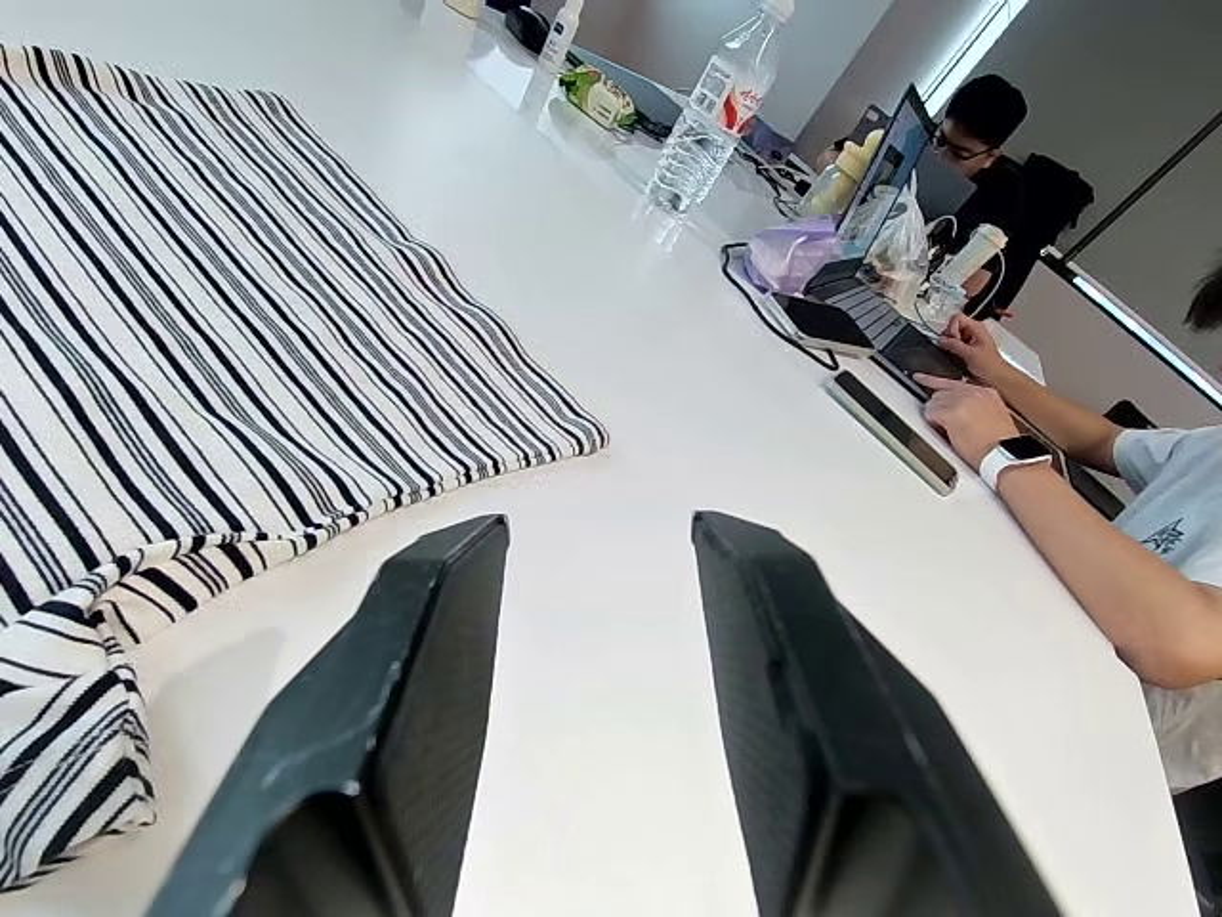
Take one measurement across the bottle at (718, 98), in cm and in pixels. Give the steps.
True span ≈ 6.4 cm
Edges: (696, 86), (749, 117)
Span in the image = √((749 − 696)² + (117 − 86)²) = 61 px
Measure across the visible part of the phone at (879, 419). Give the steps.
True span ≈ 14.5 cm
Edges: (833, 377), (954, 487)
Span in the image = √((954 − 833)² + (487 − 377)²) = 164 px
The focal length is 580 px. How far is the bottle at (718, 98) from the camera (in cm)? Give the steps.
Depth = focal length × true span ÷ span in the image = 580 × 6.4 ÷ 61 = 60.9 cm
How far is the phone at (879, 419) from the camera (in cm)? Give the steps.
Depth = focal length × true span ÷ span in the image = 580 × 14.5 ÷ 164 = 51.3 cm
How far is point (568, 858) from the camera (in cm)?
17.2
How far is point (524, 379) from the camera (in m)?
0.31
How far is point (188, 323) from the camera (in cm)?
22.5
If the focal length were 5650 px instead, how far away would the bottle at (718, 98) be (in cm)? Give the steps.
Depth = focal length × true span ÷ span in the image = 5650 × 6.4 ÷ 61 = 592.8 cm
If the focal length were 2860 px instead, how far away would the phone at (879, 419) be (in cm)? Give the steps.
Depth = focal length × true span ÷ span in the image = 2860 × 14.5 ÷ 164 = 252.9 cm
